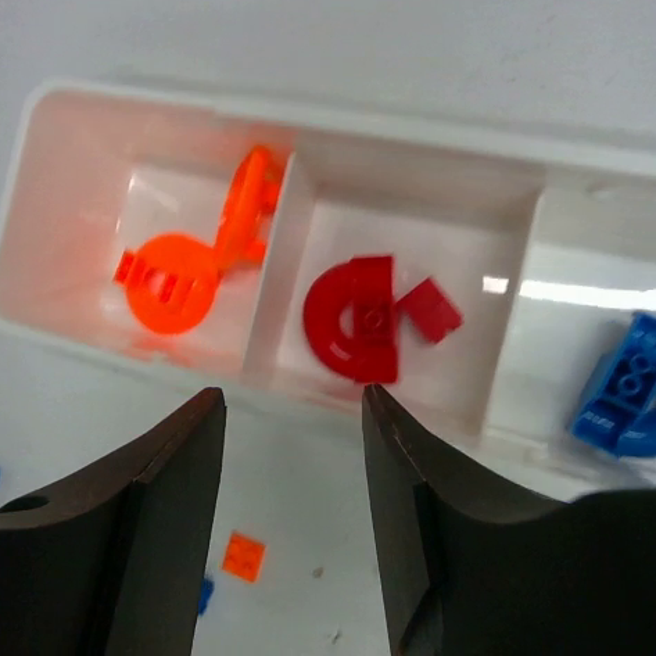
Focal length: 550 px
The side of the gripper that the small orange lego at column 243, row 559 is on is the left.
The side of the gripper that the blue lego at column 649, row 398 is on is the right.
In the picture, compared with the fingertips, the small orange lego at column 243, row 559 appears lower.
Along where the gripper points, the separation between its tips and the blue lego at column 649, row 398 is 0.6 in.
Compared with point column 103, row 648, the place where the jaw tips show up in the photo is higher.
